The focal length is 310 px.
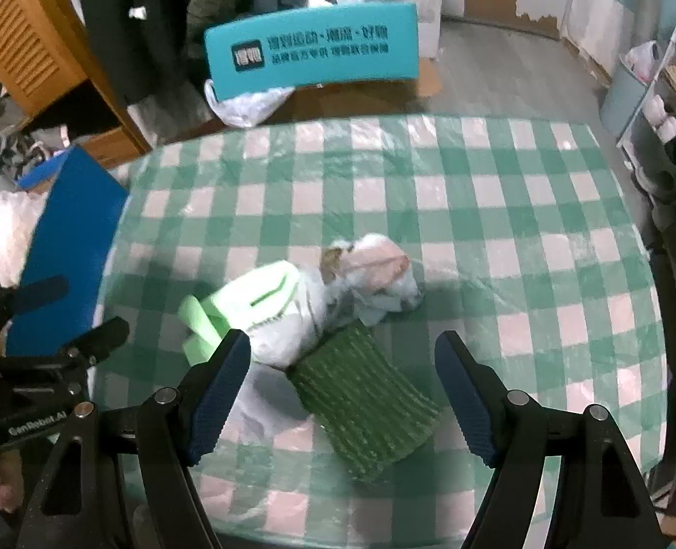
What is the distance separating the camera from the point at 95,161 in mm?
252

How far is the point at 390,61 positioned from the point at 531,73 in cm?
92.9

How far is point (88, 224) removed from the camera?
252 millimetres

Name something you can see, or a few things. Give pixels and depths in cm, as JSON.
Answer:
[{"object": "crumpled white plastic bag", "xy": [376, 279], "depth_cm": 22.8}]

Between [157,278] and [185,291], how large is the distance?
0.121 ft

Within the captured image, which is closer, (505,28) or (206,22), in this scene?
(206,22)

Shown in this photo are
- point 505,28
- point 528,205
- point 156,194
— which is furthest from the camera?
point 505,28

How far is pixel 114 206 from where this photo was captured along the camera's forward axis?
0.962ft

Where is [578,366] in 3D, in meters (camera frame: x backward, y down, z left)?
(-0.190, 0.080, -0.199)

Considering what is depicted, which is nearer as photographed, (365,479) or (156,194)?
(365,479)

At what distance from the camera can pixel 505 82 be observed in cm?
81.7

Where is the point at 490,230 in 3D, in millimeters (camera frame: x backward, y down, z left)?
(-250, -39, -137)

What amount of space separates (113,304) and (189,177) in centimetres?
16.1

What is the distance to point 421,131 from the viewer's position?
0.28 m

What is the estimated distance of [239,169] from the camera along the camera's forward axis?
0.30m

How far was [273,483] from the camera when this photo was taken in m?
0.19

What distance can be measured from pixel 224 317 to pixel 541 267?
276 millimetres

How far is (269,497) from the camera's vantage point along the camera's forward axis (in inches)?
7.13
